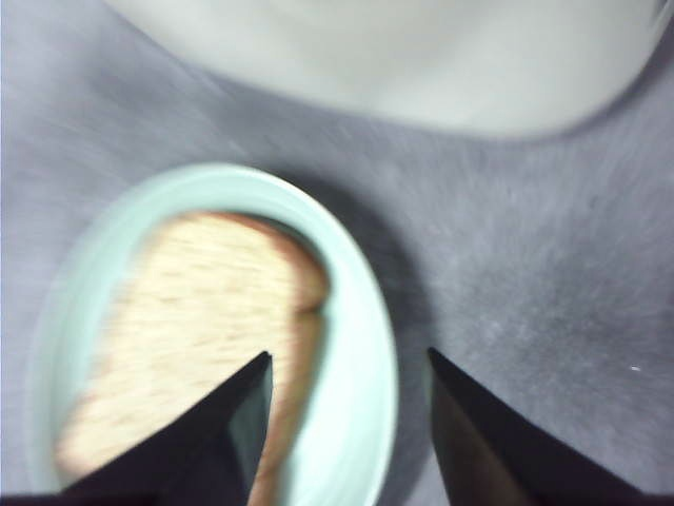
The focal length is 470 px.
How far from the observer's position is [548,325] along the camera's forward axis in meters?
0.18

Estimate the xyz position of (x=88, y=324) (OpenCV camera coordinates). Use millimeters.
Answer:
(-138, 39, 257)

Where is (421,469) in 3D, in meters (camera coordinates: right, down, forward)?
(0.030, 0.086, 0.189)

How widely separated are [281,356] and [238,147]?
0.13 m

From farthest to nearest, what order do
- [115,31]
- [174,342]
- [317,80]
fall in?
[115,31], [174,342], [317,80]

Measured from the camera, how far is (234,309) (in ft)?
0.70

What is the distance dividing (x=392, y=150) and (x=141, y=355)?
0.15 m

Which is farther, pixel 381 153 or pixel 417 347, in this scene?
pixel 381 153

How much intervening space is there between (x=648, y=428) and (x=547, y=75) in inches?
4.98

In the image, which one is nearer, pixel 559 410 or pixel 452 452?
pixel 452 452

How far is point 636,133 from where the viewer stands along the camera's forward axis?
0.595 feet

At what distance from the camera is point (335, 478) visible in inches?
7.85

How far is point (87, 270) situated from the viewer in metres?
0.25

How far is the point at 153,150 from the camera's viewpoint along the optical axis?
0.955 feet

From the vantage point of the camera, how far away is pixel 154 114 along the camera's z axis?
0.30m

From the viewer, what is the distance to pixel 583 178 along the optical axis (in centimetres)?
18.5

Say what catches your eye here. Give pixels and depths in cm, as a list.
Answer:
- plate (362,336): 20.3 cm
